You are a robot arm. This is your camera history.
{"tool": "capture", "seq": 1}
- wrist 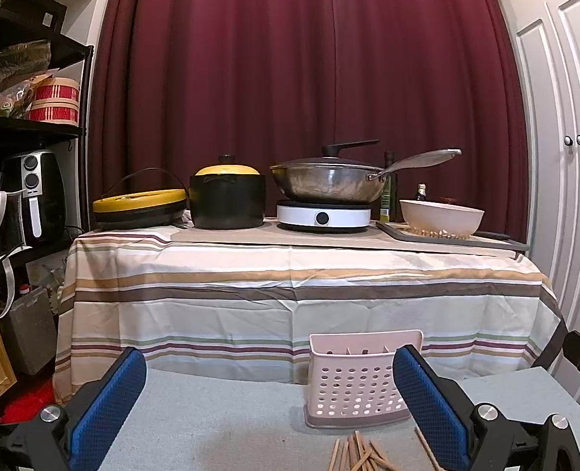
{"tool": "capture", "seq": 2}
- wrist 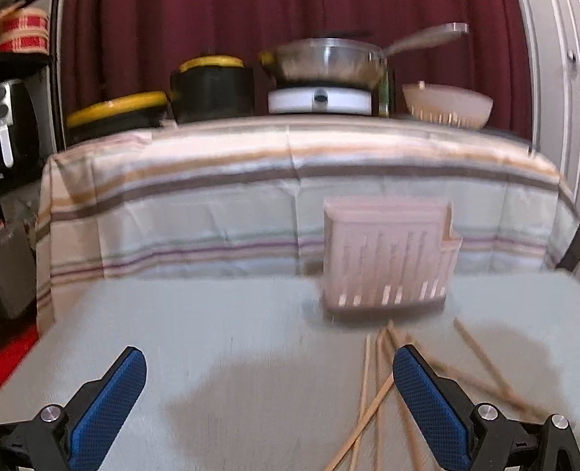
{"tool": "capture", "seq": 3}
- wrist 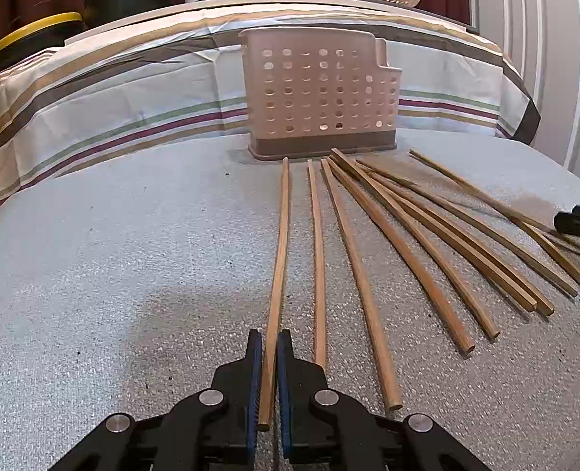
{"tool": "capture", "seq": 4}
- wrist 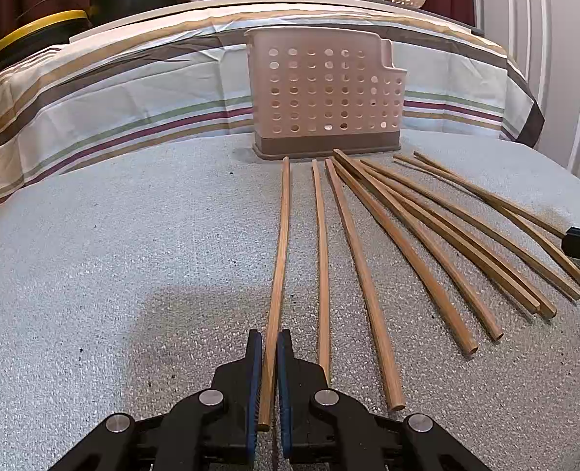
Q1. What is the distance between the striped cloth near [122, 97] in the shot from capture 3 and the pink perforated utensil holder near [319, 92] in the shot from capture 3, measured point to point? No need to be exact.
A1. 35 centimeters

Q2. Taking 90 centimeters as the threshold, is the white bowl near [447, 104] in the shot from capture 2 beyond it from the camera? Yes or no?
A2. No

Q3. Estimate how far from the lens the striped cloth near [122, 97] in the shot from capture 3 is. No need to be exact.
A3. 42 centimeters

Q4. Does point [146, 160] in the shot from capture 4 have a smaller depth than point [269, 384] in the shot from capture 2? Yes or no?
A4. No

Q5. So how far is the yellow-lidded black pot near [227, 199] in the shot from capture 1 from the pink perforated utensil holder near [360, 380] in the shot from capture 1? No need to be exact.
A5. 55 centimeters

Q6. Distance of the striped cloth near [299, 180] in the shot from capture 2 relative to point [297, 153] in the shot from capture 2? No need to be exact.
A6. 5 centimeters

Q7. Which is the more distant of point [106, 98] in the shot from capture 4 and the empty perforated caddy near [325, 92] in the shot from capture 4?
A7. Point [106, 98] in the shot from capture 4

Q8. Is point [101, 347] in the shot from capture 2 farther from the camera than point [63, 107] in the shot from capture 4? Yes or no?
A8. No

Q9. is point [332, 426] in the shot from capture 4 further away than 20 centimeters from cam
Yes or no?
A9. No

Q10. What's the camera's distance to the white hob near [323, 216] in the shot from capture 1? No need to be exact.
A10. 69 centimeters

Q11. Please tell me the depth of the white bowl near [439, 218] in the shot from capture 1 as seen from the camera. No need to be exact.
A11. 65 centimeters

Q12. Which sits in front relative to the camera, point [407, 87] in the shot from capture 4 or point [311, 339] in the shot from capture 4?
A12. Point [311, 339] in the shot from capture 4

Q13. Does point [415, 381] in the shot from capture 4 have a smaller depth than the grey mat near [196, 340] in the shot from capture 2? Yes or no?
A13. Yes

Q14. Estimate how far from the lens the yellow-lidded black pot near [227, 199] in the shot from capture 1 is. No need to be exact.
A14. 77 centimeters

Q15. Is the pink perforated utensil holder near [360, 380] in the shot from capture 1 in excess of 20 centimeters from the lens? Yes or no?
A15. Yes

